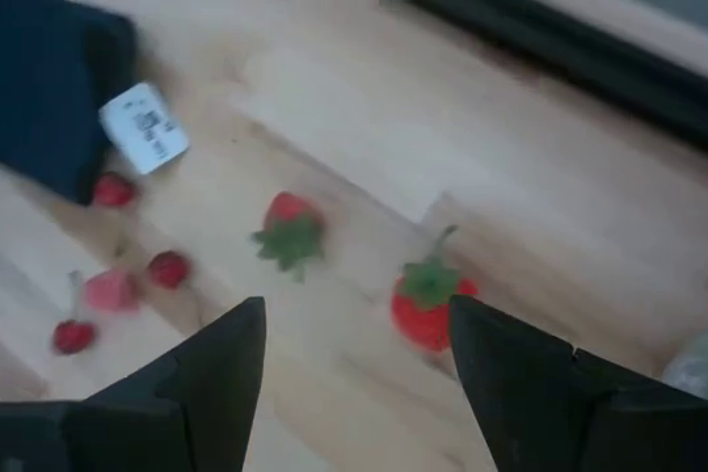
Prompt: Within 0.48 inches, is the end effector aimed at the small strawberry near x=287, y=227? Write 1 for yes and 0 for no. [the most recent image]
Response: 0

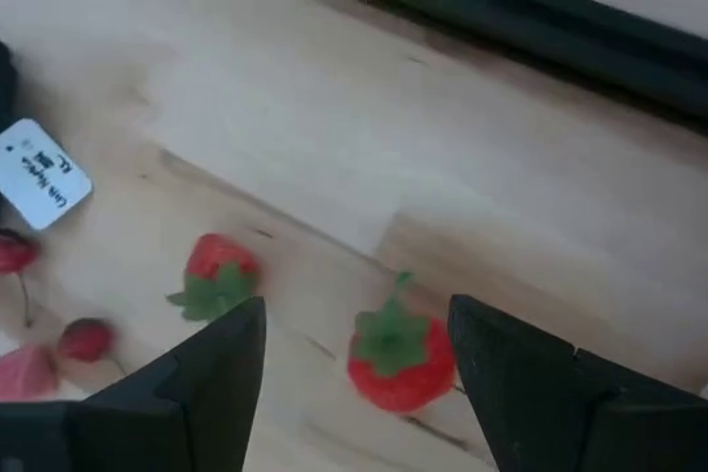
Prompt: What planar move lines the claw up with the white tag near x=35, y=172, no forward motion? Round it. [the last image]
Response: 6 inches left and 0 inches up, then it's aligned.

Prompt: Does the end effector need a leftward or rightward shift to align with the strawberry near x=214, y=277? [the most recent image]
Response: I'm going with left.

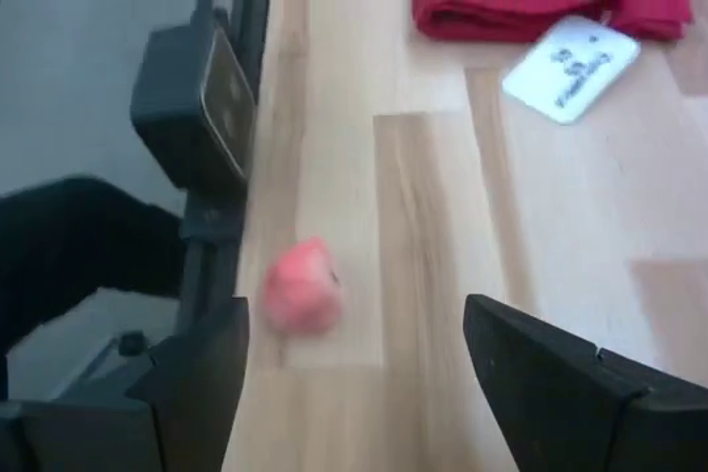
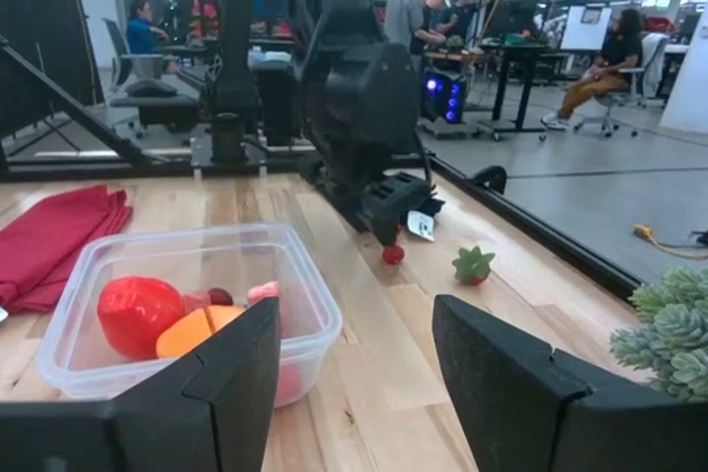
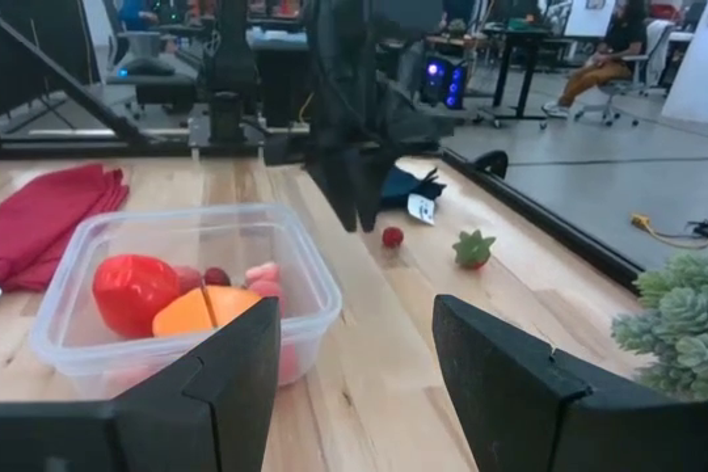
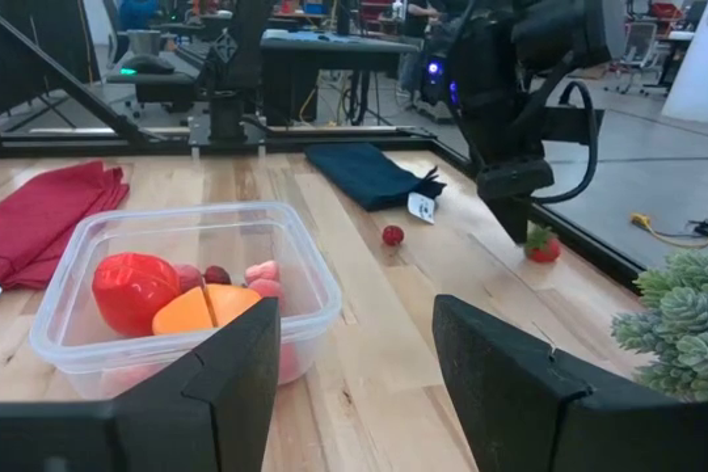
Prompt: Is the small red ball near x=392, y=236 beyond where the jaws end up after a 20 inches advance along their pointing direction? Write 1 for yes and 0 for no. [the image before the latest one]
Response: 0

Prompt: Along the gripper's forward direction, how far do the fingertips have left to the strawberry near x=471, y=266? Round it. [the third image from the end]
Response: Approx. 11 inches.

